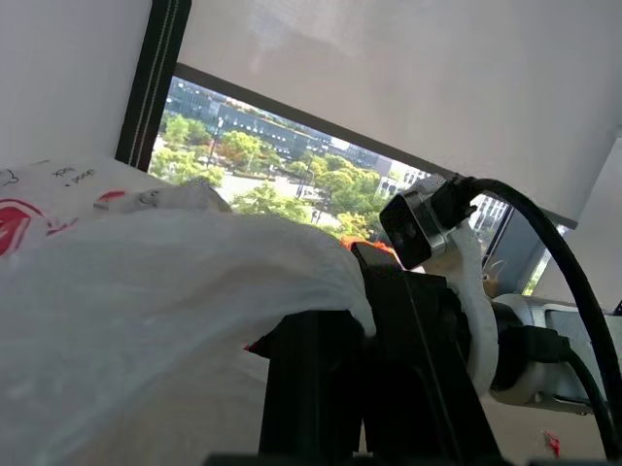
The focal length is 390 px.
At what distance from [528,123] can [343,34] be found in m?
0.520

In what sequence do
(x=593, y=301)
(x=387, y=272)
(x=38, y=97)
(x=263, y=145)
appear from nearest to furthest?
(x=387, y=272) < (x=593, y=301) < (x=38, y=97) < (x=263, y=145)

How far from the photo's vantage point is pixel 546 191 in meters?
1.020

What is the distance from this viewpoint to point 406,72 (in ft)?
2.599

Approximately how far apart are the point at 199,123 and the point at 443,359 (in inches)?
29.96

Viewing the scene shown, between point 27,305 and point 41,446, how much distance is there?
0.043 m

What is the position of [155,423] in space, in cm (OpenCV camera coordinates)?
(-4.5, 5.4, 11.0)

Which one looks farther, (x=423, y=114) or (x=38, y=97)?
(x=423, y=114)

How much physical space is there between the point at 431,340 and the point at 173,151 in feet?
2.493

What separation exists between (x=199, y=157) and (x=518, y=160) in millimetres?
759

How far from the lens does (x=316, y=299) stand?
7.2 centimetres

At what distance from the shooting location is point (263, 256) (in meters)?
0.081

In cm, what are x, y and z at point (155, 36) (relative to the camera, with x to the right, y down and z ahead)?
(-25.3, -31.8, 61.8)

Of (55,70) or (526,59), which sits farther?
(526,59)

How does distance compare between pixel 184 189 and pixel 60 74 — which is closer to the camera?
pixel 184 189

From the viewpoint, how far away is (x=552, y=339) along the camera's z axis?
186mm

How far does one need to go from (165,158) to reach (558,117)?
3.053 feet

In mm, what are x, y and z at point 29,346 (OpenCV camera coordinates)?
(-85, 34, 116)

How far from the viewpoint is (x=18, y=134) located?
54.5cm

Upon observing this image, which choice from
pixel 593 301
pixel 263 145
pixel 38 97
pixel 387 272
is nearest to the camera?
pixel 387 272

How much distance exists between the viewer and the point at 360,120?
790 millimetres

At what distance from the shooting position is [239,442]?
140 mm

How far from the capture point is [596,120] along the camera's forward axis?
3.295 ft
